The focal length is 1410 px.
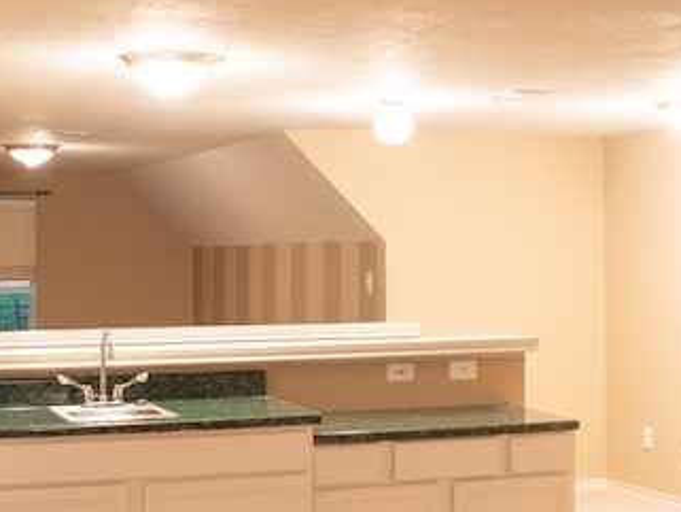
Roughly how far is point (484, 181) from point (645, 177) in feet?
2.92

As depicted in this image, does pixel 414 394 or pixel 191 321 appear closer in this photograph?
pixel 414 394

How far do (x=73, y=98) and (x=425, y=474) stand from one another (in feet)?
8.21

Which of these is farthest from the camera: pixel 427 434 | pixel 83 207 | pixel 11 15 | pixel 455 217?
pixel 83 207

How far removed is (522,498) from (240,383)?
111 cm

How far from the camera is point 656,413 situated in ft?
25.1

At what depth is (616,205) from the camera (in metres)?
8.01

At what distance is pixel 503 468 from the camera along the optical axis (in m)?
4.97

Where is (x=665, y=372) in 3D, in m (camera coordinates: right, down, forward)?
(1.76, 0.63, 7.56)

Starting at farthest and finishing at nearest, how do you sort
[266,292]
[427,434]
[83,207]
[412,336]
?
[83,207], [266,292], [412,336], [427,434]

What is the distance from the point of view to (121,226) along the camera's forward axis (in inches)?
449

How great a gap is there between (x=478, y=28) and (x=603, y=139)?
12.8 feet

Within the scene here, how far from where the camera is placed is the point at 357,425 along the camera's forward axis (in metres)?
4.95

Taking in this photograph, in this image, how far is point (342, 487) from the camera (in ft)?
15.7

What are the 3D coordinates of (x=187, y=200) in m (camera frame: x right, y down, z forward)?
(-1.12, -0.40, 10.31)

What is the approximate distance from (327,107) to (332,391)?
66.4 inches

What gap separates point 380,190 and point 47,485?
367cm

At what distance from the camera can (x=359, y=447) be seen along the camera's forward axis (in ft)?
15.8

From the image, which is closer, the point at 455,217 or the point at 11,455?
the point at 11,455

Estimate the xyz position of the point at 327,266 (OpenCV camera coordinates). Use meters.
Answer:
(-0.07, 0.06, 8.37)

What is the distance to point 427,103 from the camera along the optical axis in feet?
21.0

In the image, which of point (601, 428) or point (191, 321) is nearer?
point (601, 428)

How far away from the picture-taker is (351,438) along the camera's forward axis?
4.78 metres
